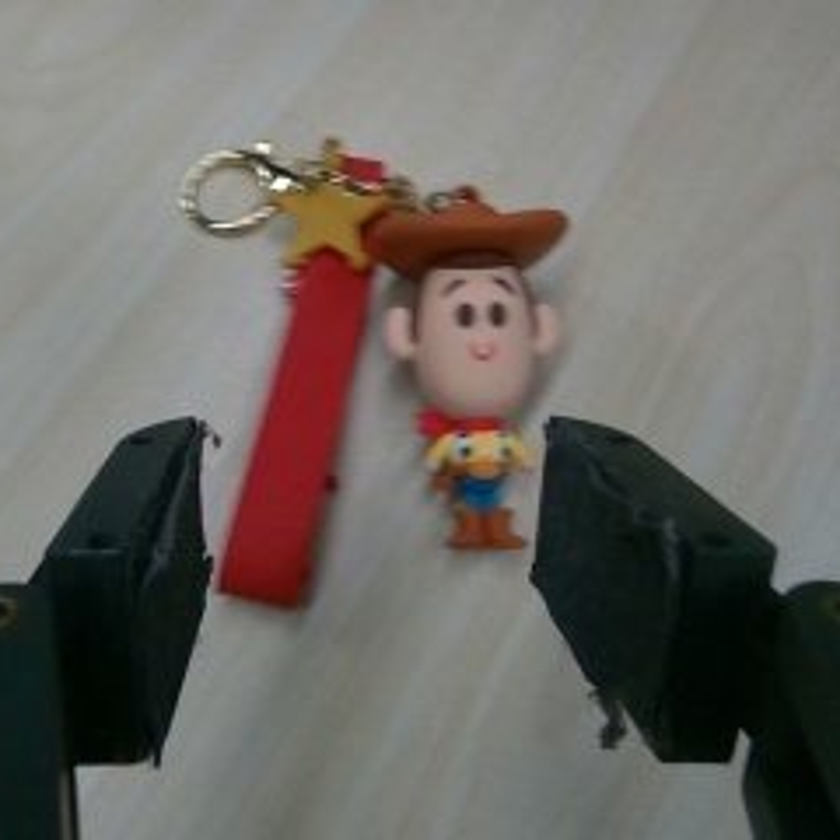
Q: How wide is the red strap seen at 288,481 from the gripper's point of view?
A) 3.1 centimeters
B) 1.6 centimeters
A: B
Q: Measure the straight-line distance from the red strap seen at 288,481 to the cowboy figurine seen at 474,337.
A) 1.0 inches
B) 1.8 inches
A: B
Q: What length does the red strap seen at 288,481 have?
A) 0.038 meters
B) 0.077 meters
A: B
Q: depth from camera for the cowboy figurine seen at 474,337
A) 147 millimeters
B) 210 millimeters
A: A
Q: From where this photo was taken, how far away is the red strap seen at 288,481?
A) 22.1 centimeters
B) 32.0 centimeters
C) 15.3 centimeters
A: C
